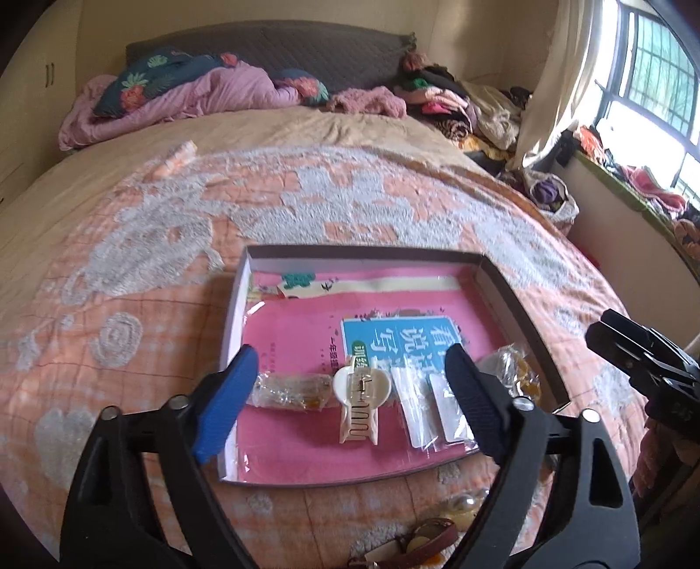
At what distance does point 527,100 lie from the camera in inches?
51.20

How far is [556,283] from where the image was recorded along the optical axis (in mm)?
381

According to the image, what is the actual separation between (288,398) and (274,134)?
784 mm

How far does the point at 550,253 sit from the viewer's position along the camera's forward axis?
0.43 metres

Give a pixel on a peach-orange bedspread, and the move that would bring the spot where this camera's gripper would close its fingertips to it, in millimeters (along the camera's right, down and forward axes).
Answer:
(332, 205), offset (-28, -154, 296)

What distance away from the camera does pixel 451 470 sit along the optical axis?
0.17 meters

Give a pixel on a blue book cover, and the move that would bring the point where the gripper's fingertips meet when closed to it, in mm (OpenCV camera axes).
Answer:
[393,337], offset (43, 21, 123)

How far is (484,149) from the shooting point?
1.40m

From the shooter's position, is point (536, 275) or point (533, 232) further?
point (533, 232)

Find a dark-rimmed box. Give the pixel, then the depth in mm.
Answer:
(511, 304), 282 mm

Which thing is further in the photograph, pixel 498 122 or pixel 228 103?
pixel 498 122

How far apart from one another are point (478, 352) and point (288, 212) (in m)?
0.32

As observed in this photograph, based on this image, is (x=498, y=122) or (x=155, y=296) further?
(x=498, y=122)

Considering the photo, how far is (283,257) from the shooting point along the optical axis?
11.34 inches

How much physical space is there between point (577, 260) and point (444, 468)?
549mm

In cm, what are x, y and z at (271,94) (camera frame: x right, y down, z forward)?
(-38.1, -90.0, 105.4)

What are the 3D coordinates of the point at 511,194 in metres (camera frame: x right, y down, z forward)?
(0.436, -0.228, 0.608)

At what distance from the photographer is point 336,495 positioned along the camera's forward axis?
5.76 inches

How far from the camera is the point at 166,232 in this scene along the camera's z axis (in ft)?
1.05

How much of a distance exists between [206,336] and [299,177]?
0.37 meters
